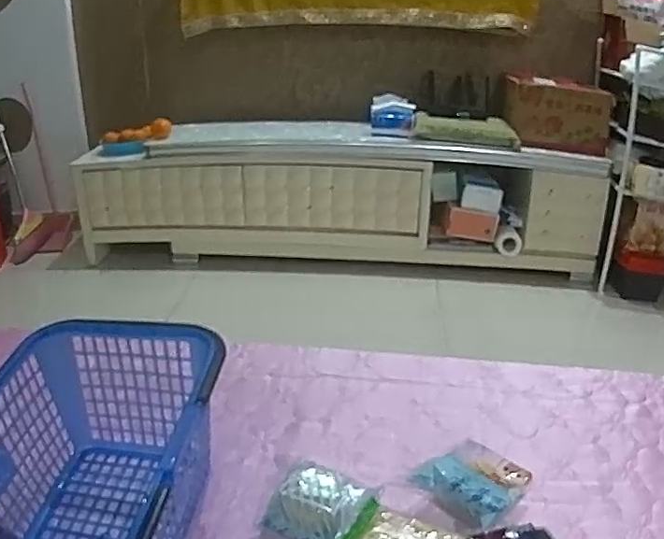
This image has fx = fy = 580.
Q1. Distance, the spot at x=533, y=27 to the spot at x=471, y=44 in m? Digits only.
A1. 0.22

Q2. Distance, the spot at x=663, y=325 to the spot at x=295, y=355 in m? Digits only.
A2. 1.38

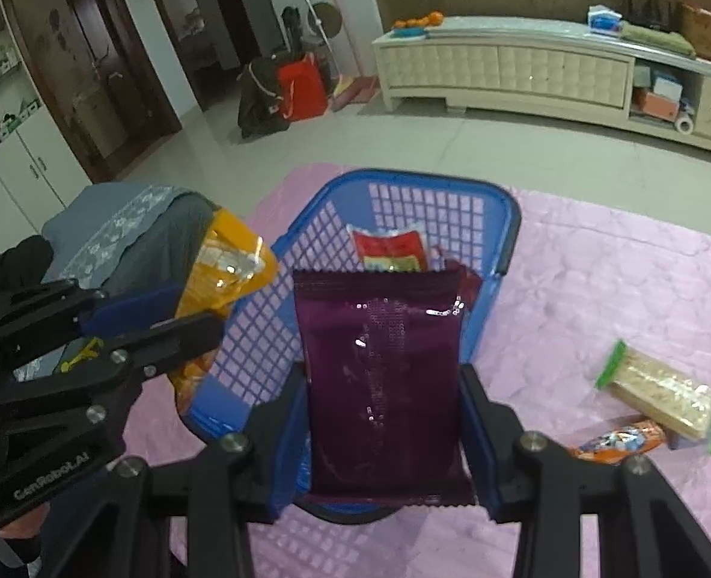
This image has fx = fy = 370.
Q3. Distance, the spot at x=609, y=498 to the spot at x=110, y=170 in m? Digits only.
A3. 3.23

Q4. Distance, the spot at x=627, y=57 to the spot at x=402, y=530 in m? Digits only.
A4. 1.47

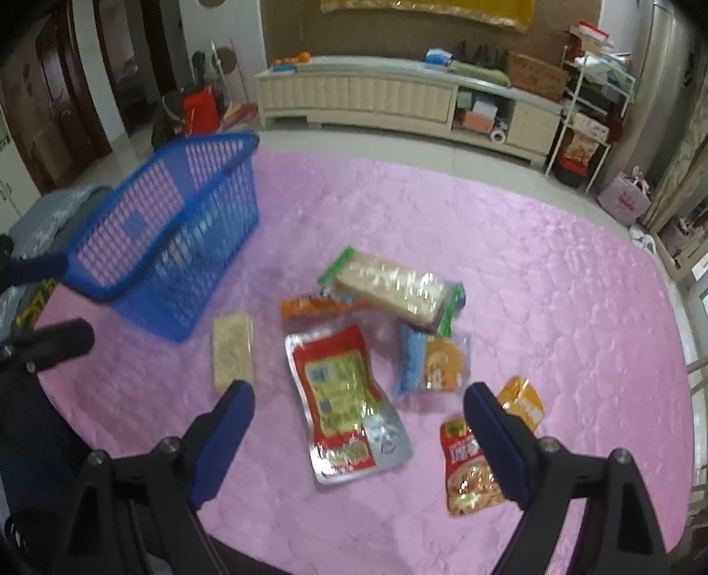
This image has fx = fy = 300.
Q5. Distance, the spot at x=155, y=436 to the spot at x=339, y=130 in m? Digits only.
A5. 1.59

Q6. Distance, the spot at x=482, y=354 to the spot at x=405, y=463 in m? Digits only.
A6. 0.13

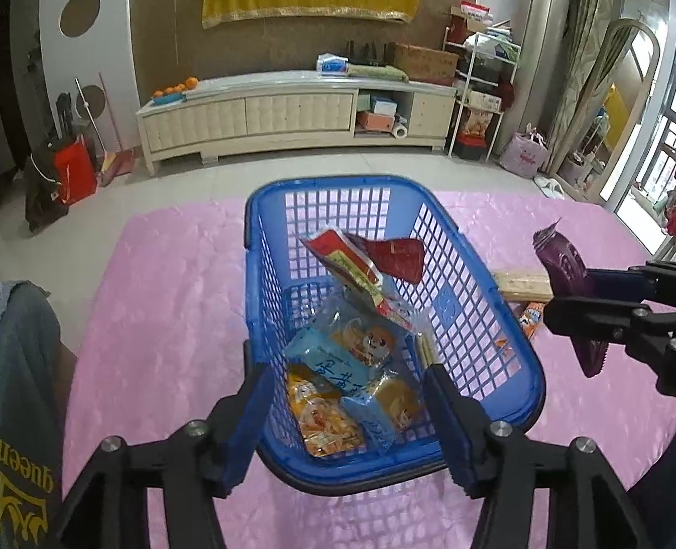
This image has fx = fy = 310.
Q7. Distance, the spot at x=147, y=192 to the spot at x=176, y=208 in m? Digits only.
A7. 1.03

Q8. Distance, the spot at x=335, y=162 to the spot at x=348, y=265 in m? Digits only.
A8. 1.24

